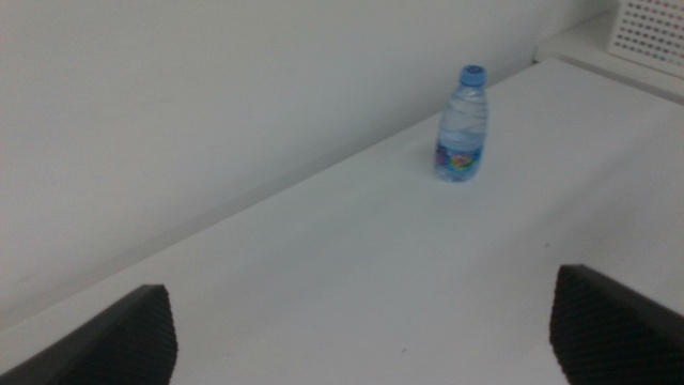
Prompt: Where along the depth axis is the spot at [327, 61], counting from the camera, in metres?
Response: Approx. 0.705 metres.

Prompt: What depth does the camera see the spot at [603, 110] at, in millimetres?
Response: Approx. 827 millimetres.

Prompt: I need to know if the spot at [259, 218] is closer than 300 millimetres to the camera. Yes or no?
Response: No.

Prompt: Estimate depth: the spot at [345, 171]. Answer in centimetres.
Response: Approx. 73.4 centimetres.

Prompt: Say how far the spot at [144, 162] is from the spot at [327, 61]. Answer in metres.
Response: Approx. 0.289 metres.

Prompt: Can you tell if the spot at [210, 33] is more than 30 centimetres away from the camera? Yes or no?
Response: Yes.

